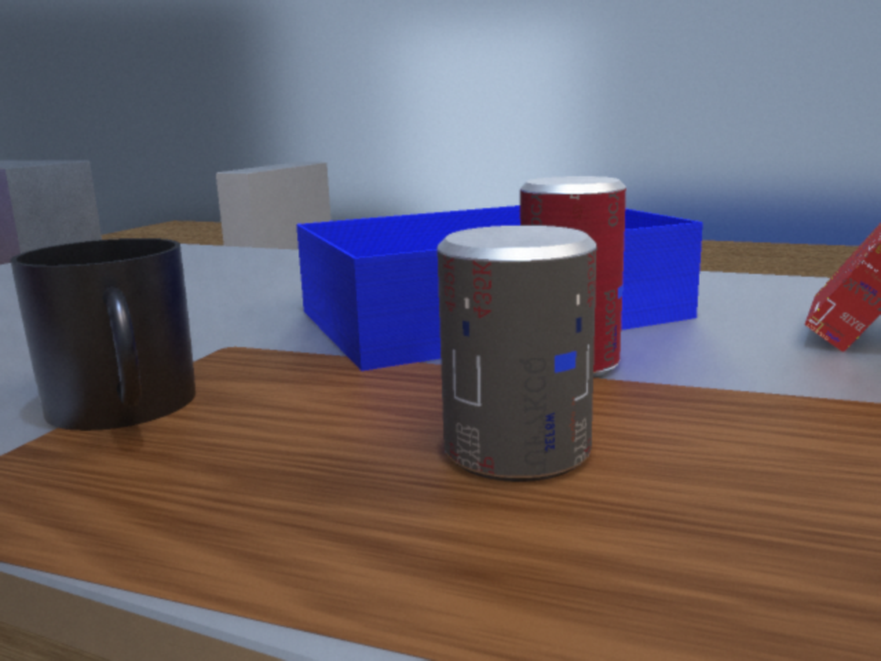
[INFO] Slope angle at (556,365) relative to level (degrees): 90
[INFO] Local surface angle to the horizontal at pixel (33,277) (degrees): 90
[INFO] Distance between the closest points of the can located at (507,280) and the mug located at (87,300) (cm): 15.6
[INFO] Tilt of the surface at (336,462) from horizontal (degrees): 0
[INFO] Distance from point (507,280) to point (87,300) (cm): 23.4
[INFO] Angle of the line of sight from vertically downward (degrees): 74
